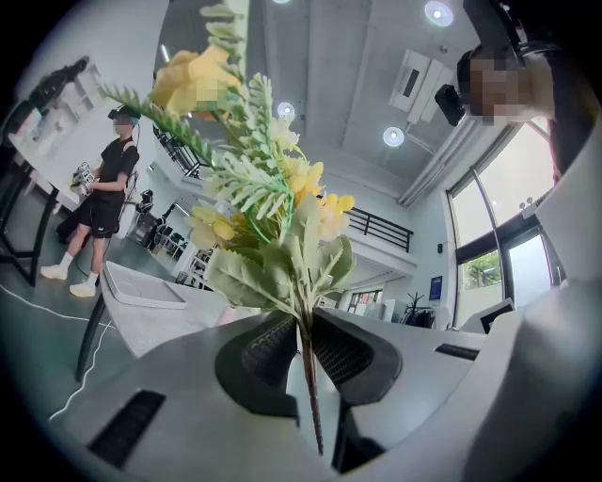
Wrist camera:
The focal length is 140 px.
Judging by eye, the point at (369, 307) is 10.6 ft from the camera.
Out of the point at (169, 227) and the point at (200, 223), the one further from the camera is the point at (169, 227).
The distance between the camera and the point at (387, 183) comes out to 12.0 ft.
The photo places the point at (270, 207) at a depth of 0.3 ft.
The distance between the camera and the point at (187, 189) comes out to 11.1 ft.
Measured point to point, the point at (169, 227) and the point at (187, 189) are 5.4 ft apart.
